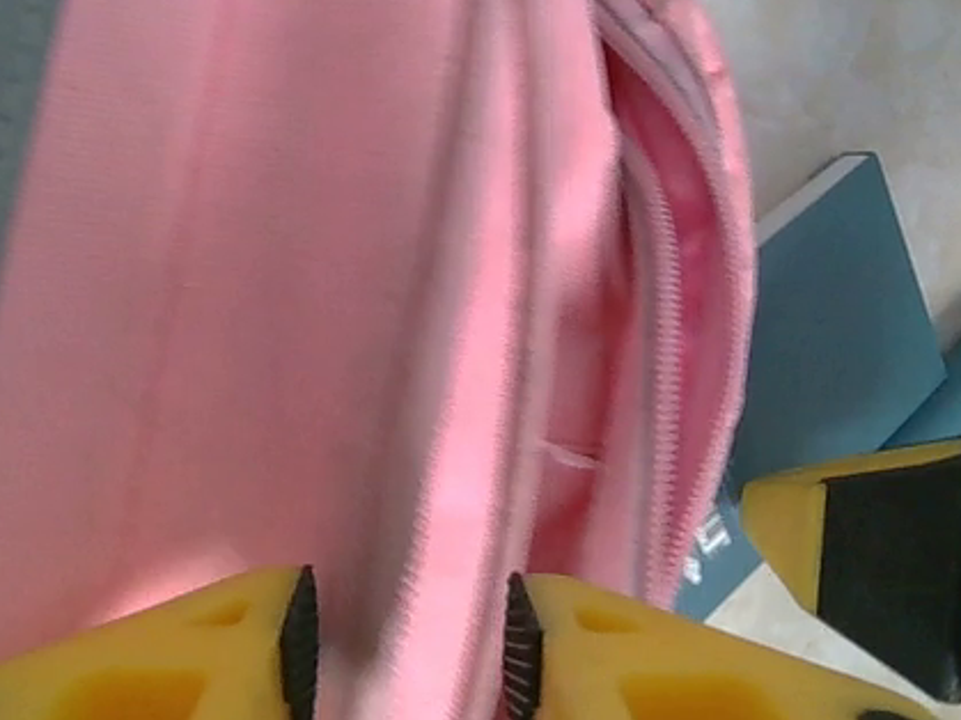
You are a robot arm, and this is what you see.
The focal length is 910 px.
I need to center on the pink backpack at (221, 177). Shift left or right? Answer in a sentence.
Aligning the TCP with the pink backpack at (221, 177) requires a shift to the left.
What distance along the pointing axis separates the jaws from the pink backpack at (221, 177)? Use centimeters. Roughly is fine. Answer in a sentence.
The forward distance from the fingertips along the approach axis to the pink backpack at (221, 177) is 8 cm.
